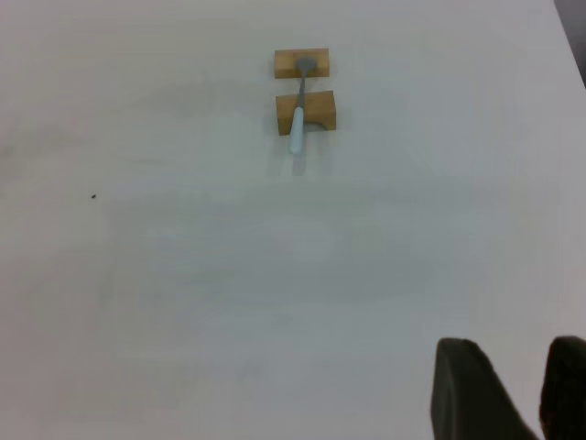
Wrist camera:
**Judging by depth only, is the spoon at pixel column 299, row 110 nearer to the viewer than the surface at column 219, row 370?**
No.

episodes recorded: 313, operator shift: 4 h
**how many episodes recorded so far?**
313 episodes

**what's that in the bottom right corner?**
Those are the black fingers of the gripper.

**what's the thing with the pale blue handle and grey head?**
It looks like a small spoon or a similar utensil.

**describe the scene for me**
A mostly empty whitish tabletop with two brown blocks near the top and a small utensil with a grey head and light blue handle lying across them. There's a tiny dark speck on the left side of the table. Black gripper fingers show at the bottom right.

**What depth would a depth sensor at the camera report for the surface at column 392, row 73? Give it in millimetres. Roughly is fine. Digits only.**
620

